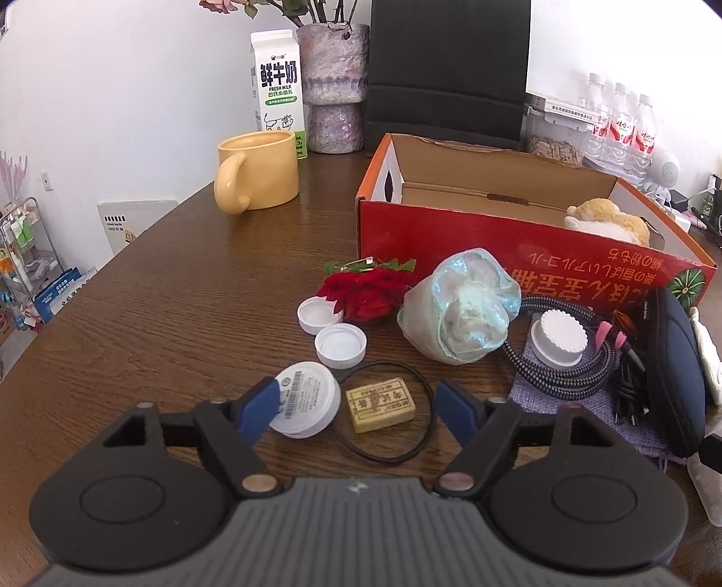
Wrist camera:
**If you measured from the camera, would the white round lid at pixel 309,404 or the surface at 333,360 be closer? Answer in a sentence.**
From the camera's viewpoint, the closer of the white round lid at pixel 309,404 and the surface at 333,360 is the white round lid at pixel 309,404.

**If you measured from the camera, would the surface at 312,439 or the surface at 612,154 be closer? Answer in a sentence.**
From the camera's viewpoint, the closer of the surface at 312,439 and the surface at 612,154 is the surface at 312,439.

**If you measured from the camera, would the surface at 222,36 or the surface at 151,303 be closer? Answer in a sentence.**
From the camera's viewpoint, the closer of the surface at 222,36 and the surface at 151,303 is the surface at 151,303.

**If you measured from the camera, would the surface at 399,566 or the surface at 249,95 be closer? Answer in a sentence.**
From the camera's viewpoint, the closer of the surface at 399,566 and the surface at 249,95 is the surface at 399,566.

